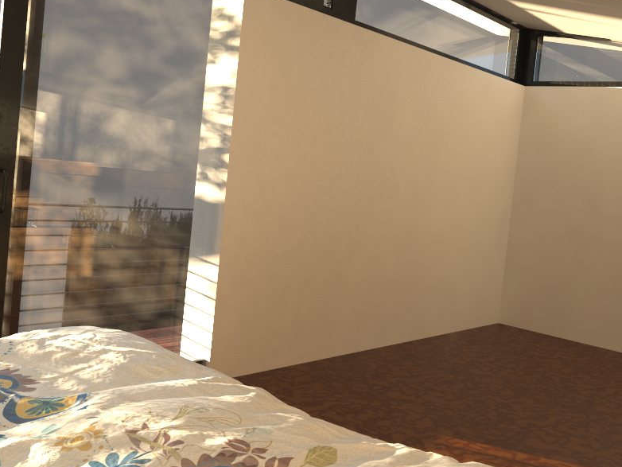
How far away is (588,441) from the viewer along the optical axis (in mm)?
3175

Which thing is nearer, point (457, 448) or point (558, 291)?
point (457, 448)

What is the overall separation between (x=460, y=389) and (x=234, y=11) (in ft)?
7.58

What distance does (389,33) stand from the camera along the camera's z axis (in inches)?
173

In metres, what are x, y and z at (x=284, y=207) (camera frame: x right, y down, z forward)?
(-0.14, -0.14, 3.84)

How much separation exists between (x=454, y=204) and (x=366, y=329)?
3.98 feet

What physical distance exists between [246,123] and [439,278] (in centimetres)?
211

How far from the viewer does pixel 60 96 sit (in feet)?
9.61

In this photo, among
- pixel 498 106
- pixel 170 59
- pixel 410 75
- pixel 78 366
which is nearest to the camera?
pixel 78 366

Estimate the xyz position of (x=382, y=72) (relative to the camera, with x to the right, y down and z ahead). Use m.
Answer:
(0.44, -0.99, 4.28)

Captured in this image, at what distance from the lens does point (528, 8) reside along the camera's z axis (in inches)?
188

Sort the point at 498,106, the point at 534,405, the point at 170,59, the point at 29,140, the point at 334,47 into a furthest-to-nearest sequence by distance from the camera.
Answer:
the point at 498,106
the point at 334,47
the point at 534,405
the point at 170,59
the point at 29,140

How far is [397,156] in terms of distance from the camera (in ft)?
14.7

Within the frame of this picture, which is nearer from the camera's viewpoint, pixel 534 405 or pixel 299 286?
pixel 534 405

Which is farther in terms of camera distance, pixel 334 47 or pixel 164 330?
pixel 334 47

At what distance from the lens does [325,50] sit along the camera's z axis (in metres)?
3.90

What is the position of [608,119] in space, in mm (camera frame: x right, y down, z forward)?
(2251, -862, 5105)

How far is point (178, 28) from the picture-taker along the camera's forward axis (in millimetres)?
3263

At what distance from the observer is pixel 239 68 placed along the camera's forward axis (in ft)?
11.5

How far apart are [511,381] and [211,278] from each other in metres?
1.84

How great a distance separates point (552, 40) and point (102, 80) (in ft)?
12.7

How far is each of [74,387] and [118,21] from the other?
1872 mm

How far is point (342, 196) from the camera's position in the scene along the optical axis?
4.17 meters
